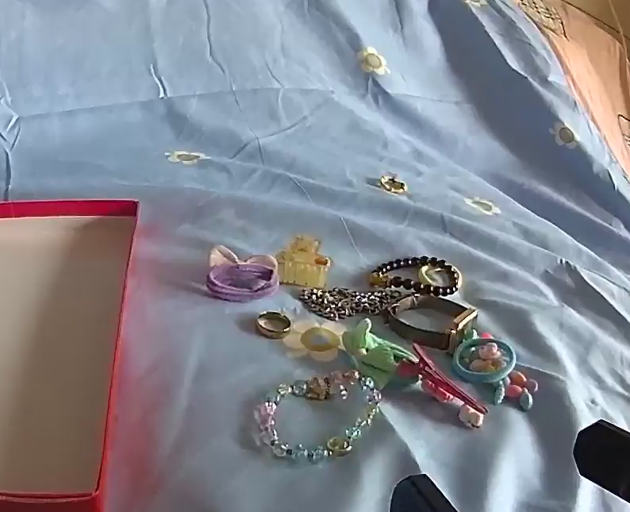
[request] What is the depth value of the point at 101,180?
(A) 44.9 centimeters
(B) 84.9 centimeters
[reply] A
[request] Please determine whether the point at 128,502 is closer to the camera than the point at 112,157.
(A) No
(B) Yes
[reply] B
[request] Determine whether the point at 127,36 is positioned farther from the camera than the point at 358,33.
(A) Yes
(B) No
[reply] B
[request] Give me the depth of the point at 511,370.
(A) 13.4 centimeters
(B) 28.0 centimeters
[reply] B
